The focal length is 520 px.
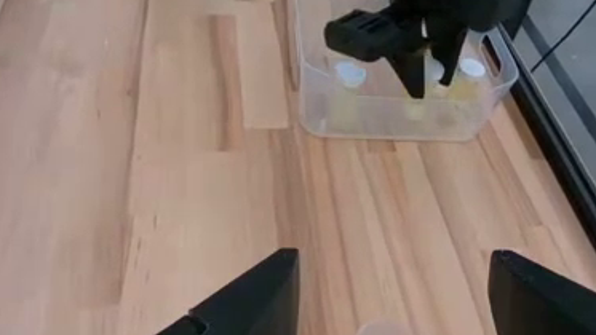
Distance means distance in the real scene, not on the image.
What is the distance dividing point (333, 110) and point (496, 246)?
180mm

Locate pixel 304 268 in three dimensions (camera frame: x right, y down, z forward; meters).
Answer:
(0.006, 0.076, 0.387)

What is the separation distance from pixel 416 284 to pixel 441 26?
211 mm

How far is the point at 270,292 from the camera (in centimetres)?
8.3

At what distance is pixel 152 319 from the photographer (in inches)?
13.84

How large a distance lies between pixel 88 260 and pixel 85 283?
0.057ft

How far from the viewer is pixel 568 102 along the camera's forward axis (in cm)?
196.7

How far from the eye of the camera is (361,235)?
1.350ft

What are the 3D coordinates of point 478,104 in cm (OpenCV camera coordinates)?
(16.2, -5.7, 45.2)

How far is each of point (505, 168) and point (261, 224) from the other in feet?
0.789

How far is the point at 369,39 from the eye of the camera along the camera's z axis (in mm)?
371

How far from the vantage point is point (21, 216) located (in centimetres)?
39.3

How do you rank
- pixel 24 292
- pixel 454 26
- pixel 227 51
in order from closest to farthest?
pixel 24 292 → pixel 454 26 → pixel 227 51

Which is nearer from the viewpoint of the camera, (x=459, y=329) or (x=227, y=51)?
(x=459, y=329)

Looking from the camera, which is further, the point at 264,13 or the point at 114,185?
the point at 264,13

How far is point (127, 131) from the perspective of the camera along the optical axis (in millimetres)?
459

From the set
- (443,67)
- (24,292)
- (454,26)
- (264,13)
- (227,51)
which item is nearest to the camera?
(24,292)

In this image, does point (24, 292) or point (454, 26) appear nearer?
point (24, 292)

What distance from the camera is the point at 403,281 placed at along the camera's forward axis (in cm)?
38.7

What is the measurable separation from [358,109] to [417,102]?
0.052m

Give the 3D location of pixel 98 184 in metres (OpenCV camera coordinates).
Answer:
(-0.153, 0.013, 0.419)

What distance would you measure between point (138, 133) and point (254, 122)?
0.100 metres

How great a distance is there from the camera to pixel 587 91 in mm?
2021
